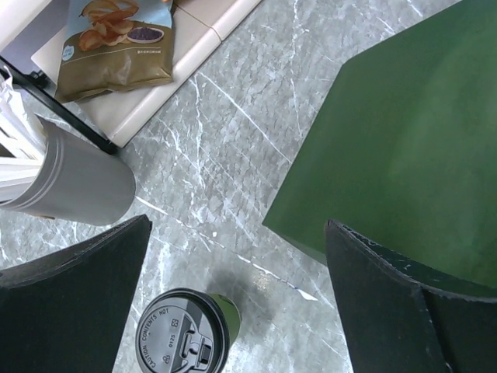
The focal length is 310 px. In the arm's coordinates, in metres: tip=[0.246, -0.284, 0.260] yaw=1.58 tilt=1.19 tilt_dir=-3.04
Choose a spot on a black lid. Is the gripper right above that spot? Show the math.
Black lid: at (182, 330)
Spot straight below the gripper: (286, 260)
Error right in the image ≈ -0.084 m
Error up in the image ≈ -0.069 m
Image right, in the arm's axes = (cos(yaw), sin(yaw)) = (cos(1.58), sin(1.58)) = (-0.009, 1.000)
Image up, in the arm's axes = (-sin(yaw), cos(yaw)) = (-1.000, -0.009)
Move = error right × image right + error up × image up = -0.084 × (-0.009, 1.000) + (-0.069) × (-1.000, -0.009) = (0.070, -0.083) m
Goal = tip + move = (0.246, -0.284) + (0.070, -0.083) = (0.316, -0.367) m
Distance to move = √(0.070² + (-0.083)²) = 0.109 m
Lined up (within 0.02 m)? 0.109 ≥ 0.02, so no
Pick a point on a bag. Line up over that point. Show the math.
Bag: at (118, 46)
Spot straight below the gripper: (286, 260)
Error right in the image ≈ -0.229 m
Error up in the image ≈ 0.298 m
Image right, in the arm's axes = (cos(yaw), sin(yaw)) = (cos(1.58), sin(1.58)) = (-0.009, 1.000)
Image up, in the arm's axes = (-sin(yaw), cos(yaw)) = (-1.000, -0.009)
Move = error right × image right + error up × image up = -0.229 × (-0.009, 1.000) + 0.298 × (-1.000, -0.009) = (-0.296, -0.232) m
Goal = tip + move = (0.246, -0.284) + (-0.296, -0.232) = (-0.050, -0.516) m
Distance to move = √((-0.296)² + (-0.232)²) = 0.376 m
Lined up before moving (within 0.02 m)? 0.376 ≥ 0.02, so no
